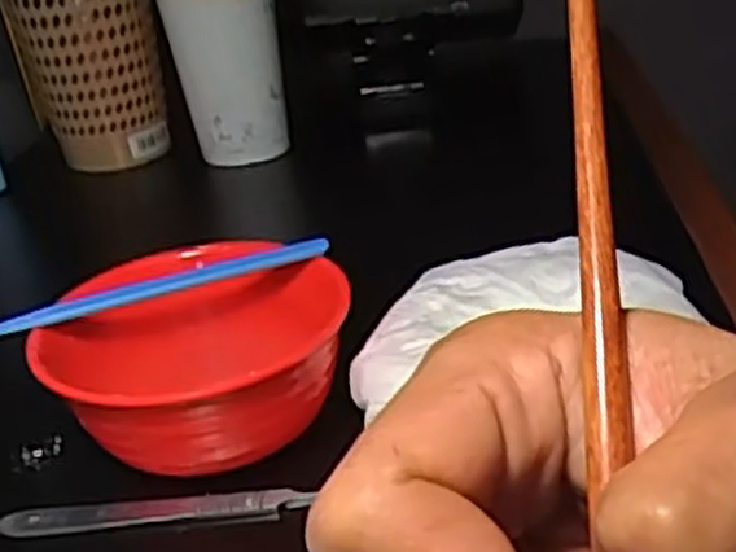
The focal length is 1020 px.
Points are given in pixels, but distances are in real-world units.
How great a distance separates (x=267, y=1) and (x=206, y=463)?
36.1 cm

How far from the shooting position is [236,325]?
388mm

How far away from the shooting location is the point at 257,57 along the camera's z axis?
2.067 ft

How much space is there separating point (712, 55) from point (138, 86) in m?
0.605

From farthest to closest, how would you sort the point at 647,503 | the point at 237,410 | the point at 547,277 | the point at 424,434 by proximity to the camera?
the point at 547,277, the point at 237,410, the point at 424,434, the point at 647,503

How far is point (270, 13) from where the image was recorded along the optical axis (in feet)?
2.071

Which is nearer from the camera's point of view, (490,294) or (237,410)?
(237,410)

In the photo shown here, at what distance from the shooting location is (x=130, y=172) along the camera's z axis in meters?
0.683

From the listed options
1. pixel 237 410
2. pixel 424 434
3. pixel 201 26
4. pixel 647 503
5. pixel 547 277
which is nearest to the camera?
pixel 647 503

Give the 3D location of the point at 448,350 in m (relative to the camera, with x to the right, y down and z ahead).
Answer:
(0.013, 0.012, 0.167)

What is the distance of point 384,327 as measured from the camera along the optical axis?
1.237ft

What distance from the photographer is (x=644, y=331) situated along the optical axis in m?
0.166

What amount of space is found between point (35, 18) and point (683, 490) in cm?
58.2

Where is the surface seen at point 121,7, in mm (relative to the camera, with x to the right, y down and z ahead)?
(-146, -159, 638)

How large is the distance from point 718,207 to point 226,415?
3.063 feet

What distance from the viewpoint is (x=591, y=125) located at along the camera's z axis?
0.575 feet

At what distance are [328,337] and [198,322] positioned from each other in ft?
0.254

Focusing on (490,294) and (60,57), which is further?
(60,57)

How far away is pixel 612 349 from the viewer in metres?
0.160

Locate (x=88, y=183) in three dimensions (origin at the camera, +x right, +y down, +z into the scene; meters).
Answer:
(-0.179, -0.058, 0.681)

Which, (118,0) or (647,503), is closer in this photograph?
(647,503)

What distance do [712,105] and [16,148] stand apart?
2.282ft

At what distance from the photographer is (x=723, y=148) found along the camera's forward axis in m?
1.094
